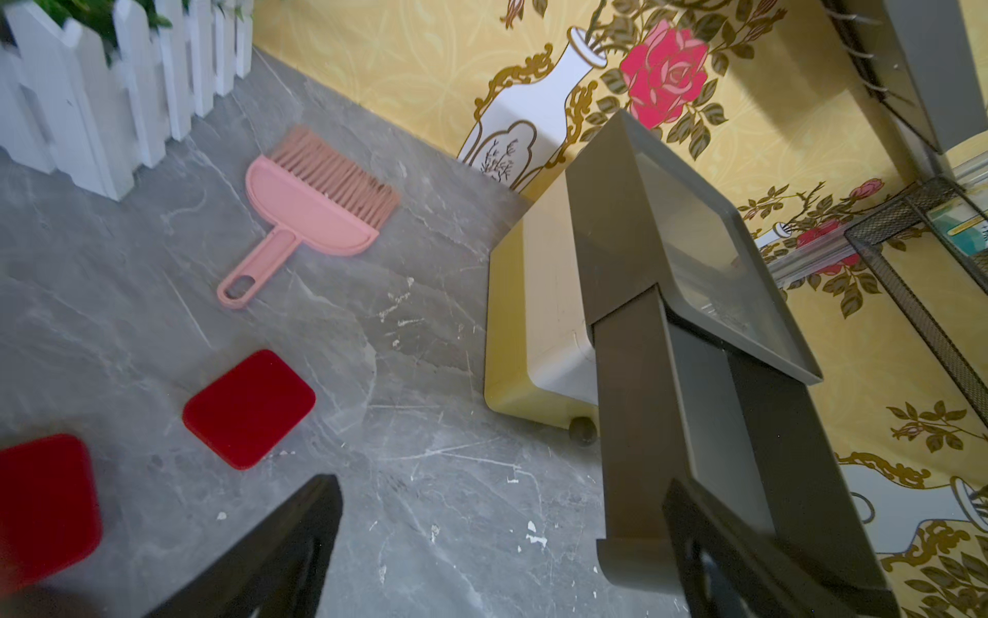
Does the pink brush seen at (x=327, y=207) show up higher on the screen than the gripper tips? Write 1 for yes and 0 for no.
1
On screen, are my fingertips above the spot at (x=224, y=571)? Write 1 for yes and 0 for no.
1
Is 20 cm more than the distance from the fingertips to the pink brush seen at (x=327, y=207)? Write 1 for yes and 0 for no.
0
